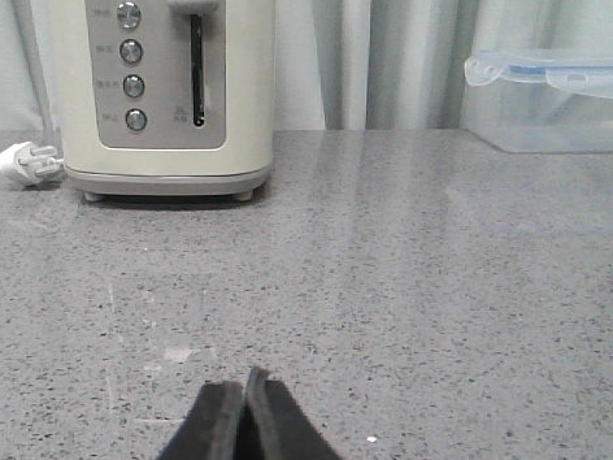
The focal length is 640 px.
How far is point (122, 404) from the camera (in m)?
0.248
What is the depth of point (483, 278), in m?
0.350
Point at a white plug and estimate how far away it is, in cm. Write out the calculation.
Pixel: (27, 163)
Opposite edges: (30, 142), (30, 183)
Span in pixels = 183 − 142 = 41 px
Actual span ≈ 3.2 cm
Depth = focal length × actual span ÷ span in pixels = 640 × 3.2 ÷ 41 = 50.0 cm
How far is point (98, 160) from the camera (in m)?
0.429
